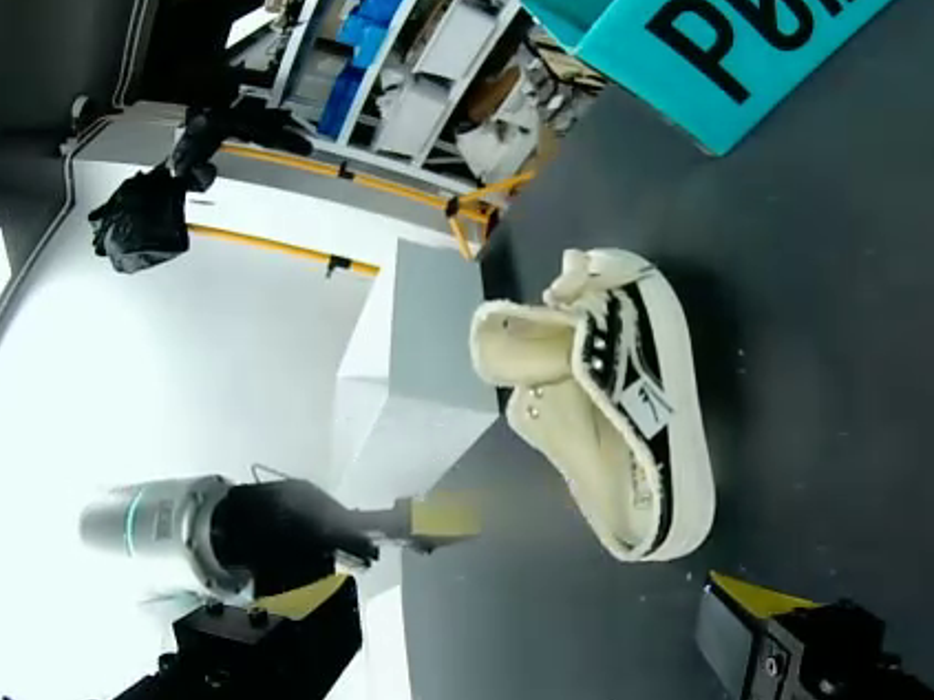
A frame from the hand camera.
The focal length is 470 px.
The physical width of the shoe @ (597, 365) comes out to 122 mm.
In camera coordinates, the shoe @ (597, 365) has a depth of 288 mm.
